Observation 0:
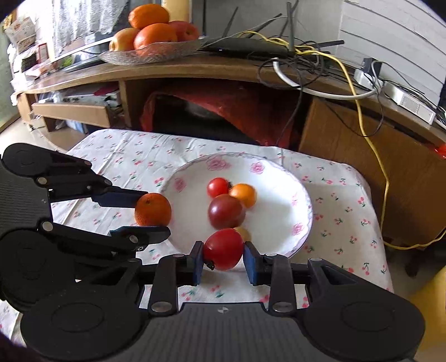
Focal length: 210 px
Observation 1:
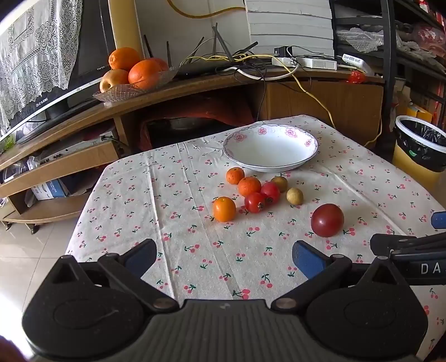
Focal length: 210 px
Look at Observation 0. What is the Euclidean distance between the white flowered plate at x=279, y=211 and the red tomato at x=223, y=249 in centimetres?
Approx. 13.4 centimeters
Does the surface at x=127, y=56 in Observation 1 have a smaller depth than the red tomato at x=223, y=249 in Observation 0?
No
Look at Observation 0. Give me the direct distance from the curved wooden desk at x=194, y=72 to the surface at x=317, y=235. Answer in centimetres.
Approx. 31.4 centimeters
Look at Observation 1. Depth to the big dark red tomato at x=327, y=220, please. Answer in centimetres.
Approx. 21.3 centimeters
